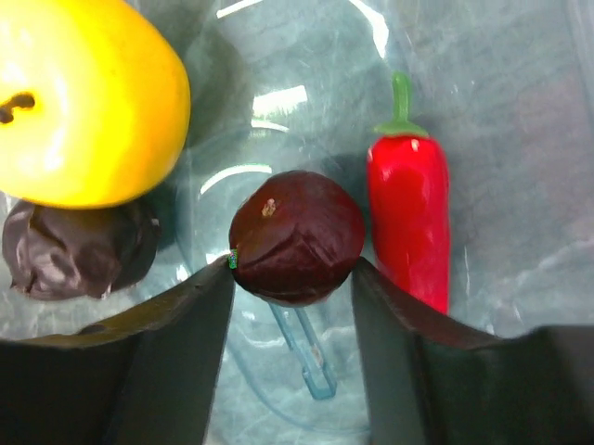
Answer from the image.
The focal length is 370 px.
### Poking the yellow-orange round fruit at (83,102) so it drifts away from the red chili at (408,213): left or right side, as the camera sees it?
(A) right (B) left
(A)

### Sweeping upward from the bottom border of the picture, would the red chili at (408,213) be reached after the yellow-orange round fruit at (83,102)?
(A) yes (B) no
(B)

### In a pixel editor, which arrow, right or left, would you hold to drag a marker placed on the red chili at (408,213) over to the yellow-orange round fruit at (83,102)?
(A) left (B) right
(A)

